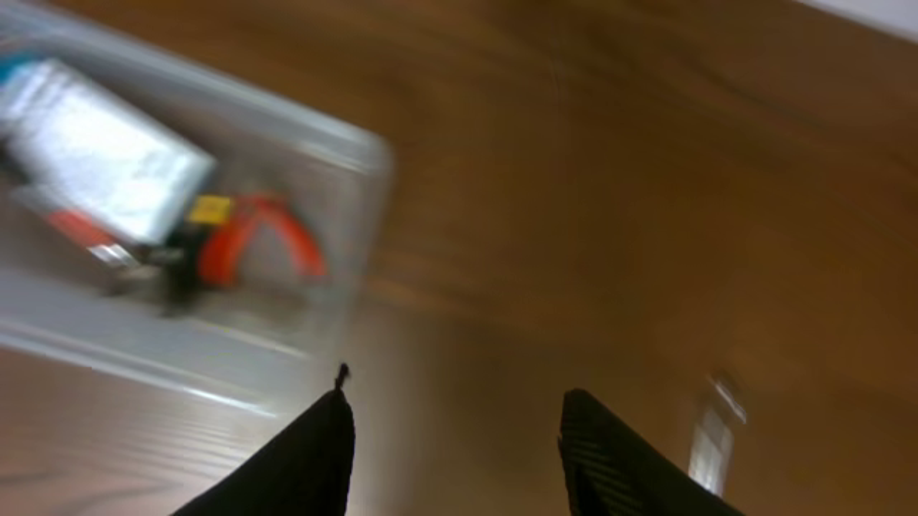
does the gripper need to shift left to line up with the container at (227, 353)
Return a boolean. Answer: True
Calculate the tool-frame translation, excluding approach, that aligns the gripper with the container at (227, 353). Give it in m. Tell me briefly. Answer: You'd move 0.183 meters to the left and 0.153 meters down.
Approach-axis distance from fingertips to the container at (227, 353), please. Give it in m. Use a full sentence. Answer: The approach depth from the fingertips to the container at (227, 353) is about 0.231 meters.
